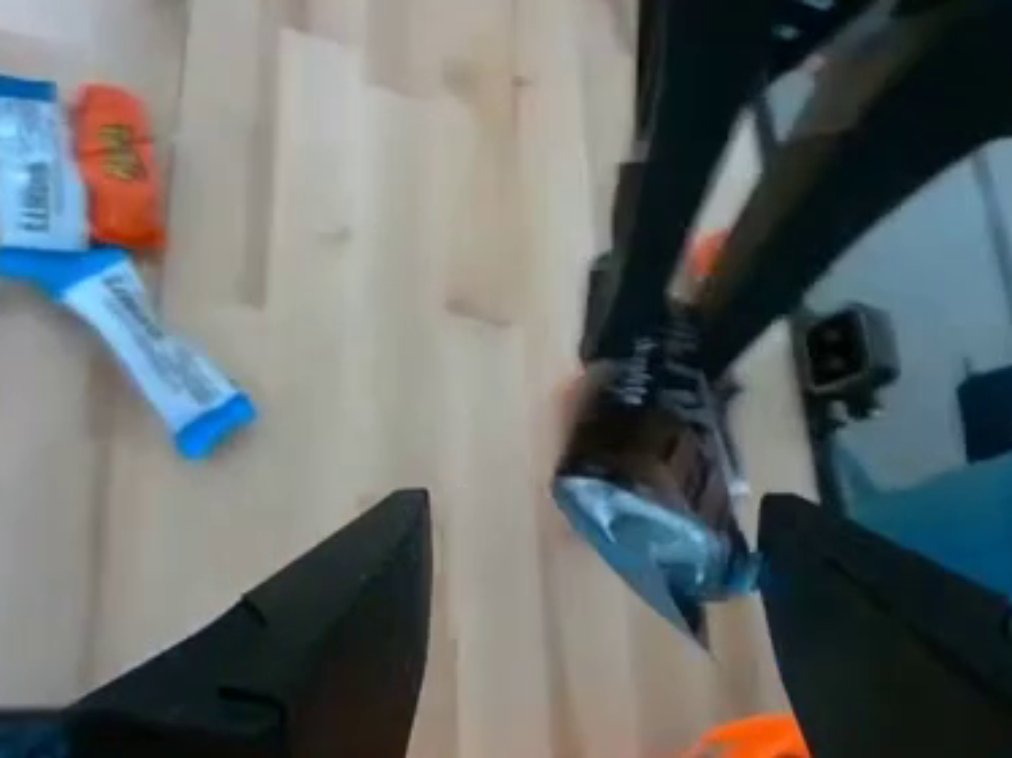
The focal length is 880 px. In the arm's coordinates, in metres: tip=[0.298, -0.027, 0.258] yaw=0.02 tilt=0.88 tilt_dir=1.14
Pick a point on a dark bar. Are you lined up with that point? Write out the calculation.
Dark bar: pixel (653, 461)
Going straight down, the gripper lands at: (600, 529)
Error right in the picture ≈ 0.004 m
Error up in the picture ≈ 0.008 m
Picture right, in the arm's axes = (cos(yaw), sin(yaw)) = (cos(0.02), sin(0.02)) = (1.000, 0.020)
Picture up, in the arm's axes = (-sin(yaw), cos(yaw)) = (-0.020, 1.000)
Move = error right × picture right + error up × picture up = 0.004 × (1.000, 0.020) + 0.008 × (-0.020, 1.000) = (0.004, 0.008) m
Goal = tip + move = (0.298, -0.027) + (0.004, 0.008) = (0.302, -0.019) m
Distance to move = √(0.004² + 0.008²) = 0.009 m
Lined up (within 0.02 m)? 0.009 < 0.02, so yes
